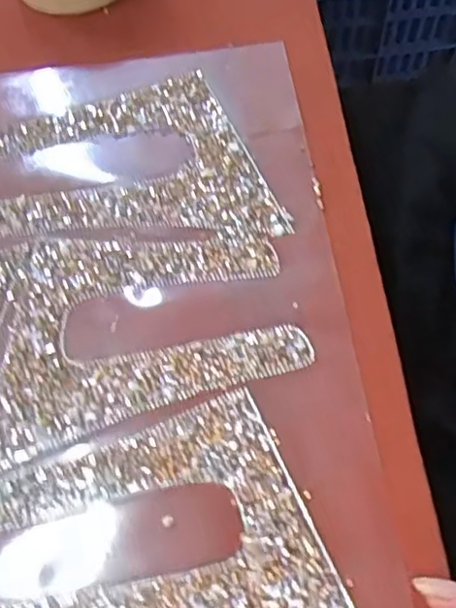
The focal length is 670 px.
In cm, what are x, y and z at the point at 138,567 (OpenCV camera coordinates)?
(-3.7, 11.0, 29.1)

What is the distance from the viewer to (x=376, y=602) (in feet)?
0.926

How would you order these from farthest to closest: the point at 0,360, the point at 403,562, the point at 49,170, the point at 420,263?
the point at 420,263, the point at 49,170, the point at 0,360, the point at 403,562

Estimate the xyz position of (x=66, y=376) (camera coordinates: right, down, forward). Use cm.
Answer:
(-7.7, 3.4, 32.3)

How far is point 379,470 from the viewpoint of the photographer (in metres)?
0.302

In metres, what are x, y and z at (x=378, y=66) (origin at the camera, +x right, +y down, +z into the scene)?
(0.220, -0.346, 0.945)

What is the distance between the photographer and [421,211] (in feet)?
1.465

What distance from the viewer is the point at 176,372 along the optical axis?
1.054ft

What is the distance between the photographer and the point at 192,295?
33.5 centimetres

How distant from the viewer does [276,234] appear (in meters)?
0.346

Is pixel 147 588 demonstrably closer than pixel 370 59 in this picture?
Yes

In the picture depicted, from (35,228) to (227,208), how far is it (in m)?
0.102

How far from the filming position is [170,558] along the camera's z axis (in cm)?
29.3

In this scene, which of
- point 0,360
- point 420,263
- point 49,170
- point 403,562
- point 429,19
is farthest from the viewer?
point 429,19

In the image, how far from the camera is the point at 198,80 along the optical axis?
0.385m

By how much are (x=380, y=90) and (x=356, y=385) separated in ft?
0.966

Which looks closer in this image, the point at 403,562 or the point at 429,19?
the point at 403,562

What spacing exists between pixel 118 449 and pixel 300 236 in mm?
137

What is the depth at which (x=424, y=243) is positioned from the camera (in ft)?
1.451

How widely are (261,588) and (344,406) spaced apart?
0.277ft

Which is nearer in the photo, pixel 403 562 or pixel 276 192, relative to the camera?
pixel 403 562

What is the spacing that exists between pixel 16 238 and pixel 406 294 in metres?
0.247
